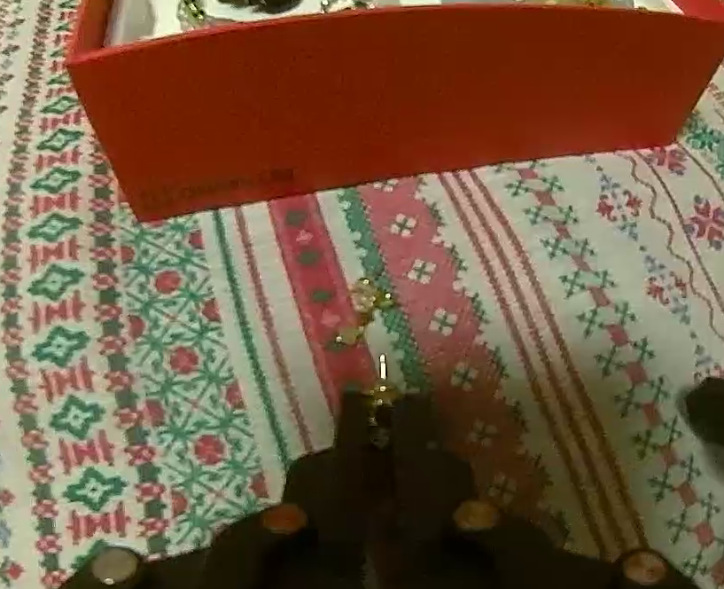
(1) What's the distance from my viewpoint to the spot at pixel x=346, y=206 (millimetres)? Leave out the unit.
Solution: 147
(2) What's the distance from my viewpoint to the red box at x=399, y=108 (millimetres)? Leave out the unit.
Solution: 127
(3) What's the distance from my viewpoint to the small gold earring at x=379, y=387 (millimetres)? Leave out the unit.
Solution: 124
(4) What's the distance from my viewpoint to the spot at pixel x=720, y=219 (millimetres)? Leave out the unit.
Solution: 149
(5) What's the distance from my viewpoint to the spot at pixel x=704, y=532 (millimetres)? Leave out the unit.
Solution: 106
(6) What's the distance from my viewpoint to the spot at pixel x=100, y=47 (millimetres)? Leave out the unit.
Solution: 109
